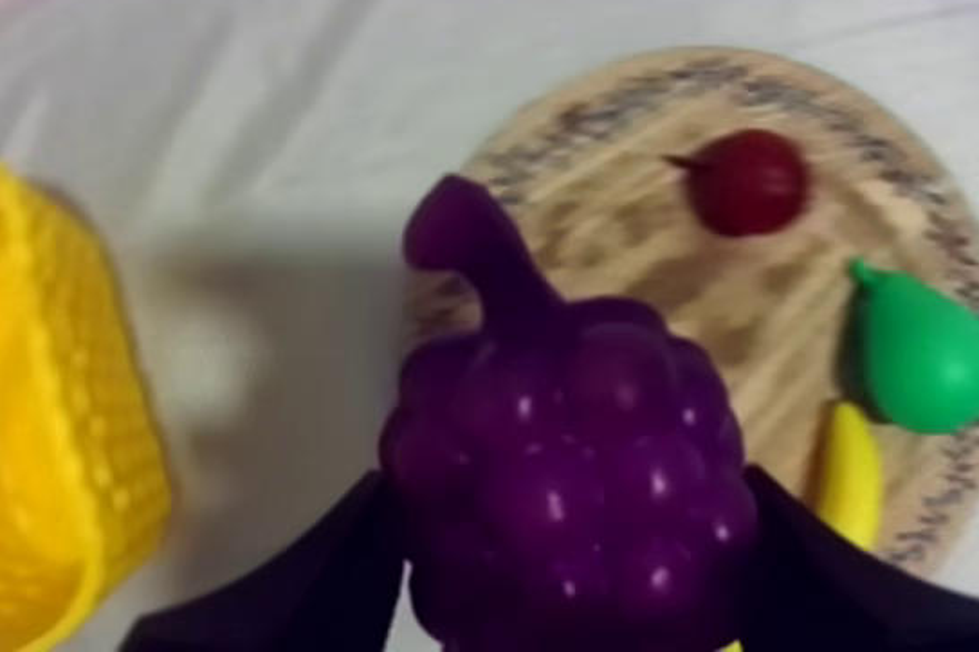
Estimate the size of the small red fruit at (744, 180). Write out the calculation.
Real size ≈ 5.1 cm
Edge pixels: (727, 135), (764, 233)
Size in the image = √((764 − 727)² + (233 − 135)²) = 105 px
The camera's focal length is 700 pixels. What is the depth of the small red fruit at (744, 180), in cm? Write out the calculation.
Depth = focal length × real size / size in the image = 700 × 5.1 / 105 = 34.0 cm
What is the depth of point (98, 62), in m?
0.35
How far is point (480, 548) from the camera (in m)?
0.10
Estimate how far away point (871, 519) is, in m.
0.32
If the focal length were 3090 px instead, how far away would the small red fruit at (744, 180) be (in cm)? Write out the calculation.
Depth = focal length × real size / size in the image = 3090 × 5.1 / 105 = 150.1 cm
